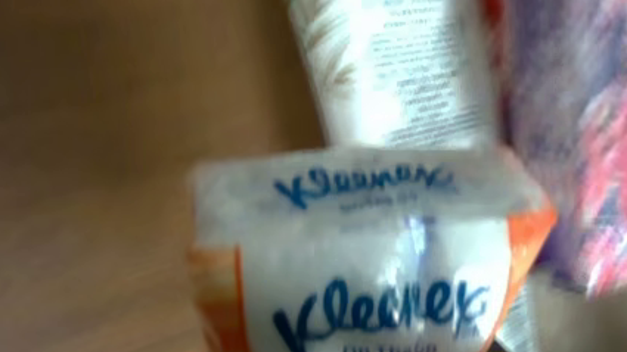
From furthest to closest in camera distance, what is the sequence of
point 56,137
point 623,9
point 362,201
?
point 56,137
point 623,9
point 362,201

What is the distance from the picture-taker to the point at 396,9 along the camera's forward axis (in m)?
0.146

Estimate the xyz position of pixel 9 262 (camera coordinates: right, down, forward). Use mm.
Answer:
(-96, 28, 162)

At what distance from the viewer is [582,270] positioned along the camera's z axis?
14.1cm

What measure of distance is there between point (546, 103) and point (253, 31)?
0.099 metres

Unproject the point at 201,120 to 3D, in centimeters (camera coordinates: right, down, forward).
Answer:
(-3.7, -1.9, 16.7)

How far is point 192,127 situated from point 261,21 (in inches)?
1.70

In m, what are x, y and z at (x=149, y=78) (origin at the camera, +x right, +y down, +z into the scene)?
(-0.053, -0.032, 0.162)

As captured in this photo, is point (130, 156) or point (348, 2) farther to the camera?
point (130, 156)

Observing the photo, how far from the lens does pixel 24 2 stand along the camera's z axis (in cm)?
15.3

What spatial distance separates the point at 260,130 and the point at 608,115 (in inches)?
4.39

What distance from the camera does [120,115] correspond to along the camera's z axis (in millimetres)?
162

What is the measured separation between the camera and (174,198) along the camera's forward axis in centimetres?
16.9

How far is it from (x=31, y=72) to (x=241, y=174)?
123 mm

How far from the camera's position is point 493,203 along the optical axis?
0.210ft

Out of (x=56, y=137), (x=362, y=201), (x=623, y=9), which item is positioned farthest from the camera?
(x=56, y=137)

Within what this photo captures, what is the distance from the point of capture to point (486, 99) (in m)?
0.155

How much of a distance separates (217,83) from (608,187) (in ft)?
0.424

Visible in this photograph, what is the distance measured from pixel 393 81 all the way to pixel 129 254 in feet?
0.344

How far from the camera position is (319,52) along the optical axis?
147mm

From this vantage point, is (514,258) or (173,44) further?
(173,44)

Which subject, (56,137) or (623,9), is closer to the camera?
(623,9)

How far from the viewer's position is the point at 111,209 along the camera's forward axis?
16.6cm
